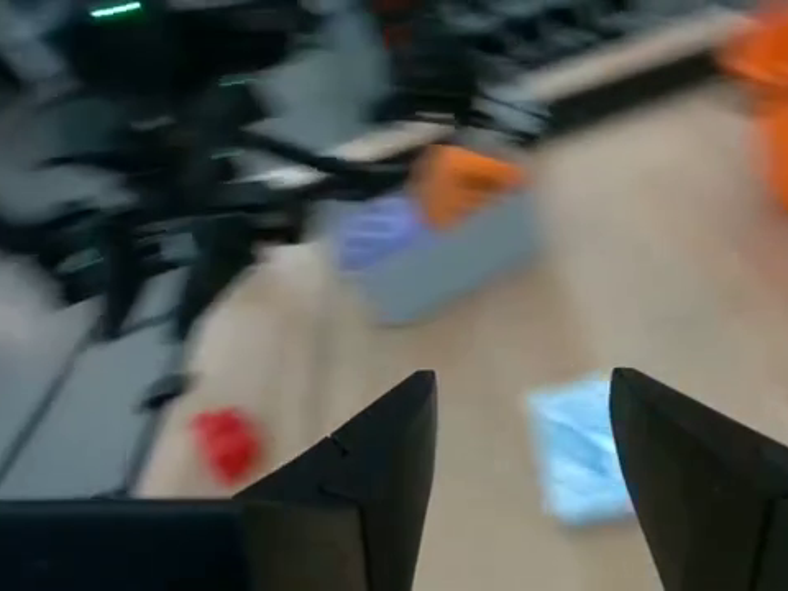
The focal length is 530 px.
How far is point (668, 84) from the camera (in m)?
0.611
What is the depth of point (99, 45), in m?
0.312
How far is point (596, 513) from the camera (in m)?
0.313
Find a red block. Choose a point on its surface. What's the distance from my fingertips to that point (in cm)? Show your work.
Where the fingertips would meet: pixel (521, 389), depth ~ 10.9 cm
Red block: pixel (225, 432), depth ~ 44.7 cm
Forward = object depth - fingertip depth = 44.7 - 10.9 = 33.8 cm
Right of the fingertips ~ -21.7 cm
Down from the fingertips ~ 9.5 cm
Straight-line distance = sqrt(forward**2 + right**2 + down**2) = sqrt(33.8**2 + (-21.7)**2 + 9.5**2) = 41.3 cm
